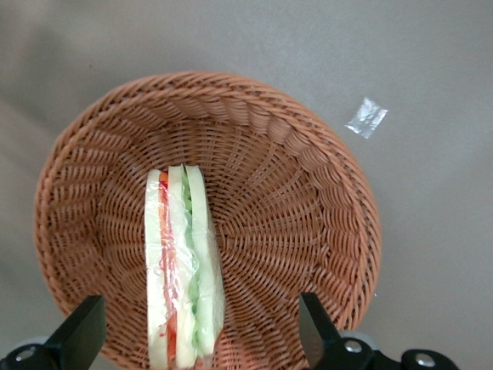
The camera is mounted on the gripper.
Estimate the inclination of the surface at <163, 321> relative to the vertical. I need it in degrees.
48
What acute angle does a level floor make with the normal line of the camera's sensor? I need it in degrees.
74
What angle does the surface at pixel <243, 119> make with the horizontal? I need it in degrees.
61
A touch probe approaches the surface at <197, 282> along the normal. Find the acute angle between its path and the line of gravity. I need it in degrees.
51
